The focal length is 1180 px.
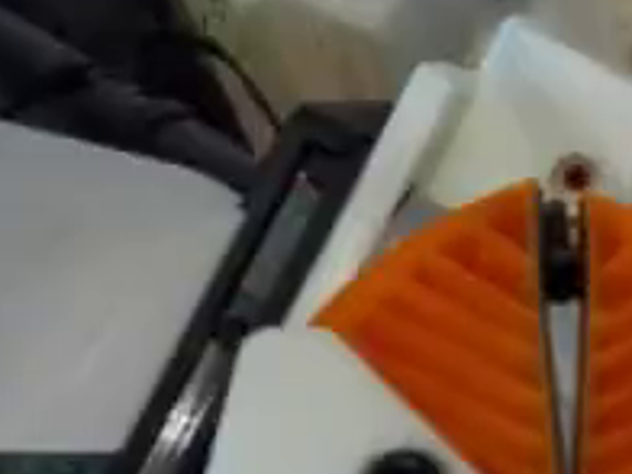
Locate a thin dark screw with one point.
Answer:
(562, 240)

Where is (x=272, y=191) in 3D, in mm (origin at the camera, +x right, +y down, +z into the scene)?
(-8, -9, 230)

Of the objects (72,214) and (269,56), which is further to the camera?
(269,56)

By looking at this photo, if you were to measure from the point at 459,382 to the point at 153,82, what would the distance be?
12.07 inches

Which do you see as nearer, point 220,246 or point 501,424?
point 501,424

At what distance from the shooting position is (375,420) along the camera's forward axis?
14.9 centimetres

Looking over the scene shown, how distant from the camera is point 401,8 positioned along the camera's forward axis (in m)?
0.417

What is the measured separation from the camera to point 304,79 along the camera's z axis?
440 mm

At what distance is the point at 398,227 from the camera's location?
230 mm

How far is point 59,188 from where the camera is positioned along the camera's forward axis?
210mm

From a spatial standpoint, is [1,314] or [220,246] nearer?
[1,314]

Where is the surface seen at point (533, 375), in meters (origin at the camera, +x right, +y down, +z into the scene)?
(0.029, 0.019, 0.157)

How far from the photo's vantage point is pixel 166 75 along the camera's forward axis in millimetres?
446

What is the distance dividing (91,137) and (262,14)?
19.5 centimetres

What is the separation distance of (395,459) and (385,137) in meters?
0.092

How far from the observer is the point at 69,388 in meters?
0.228

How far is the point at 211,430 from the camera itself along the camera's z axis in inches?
9.81

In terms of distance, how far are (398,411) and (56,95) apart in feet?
0.455
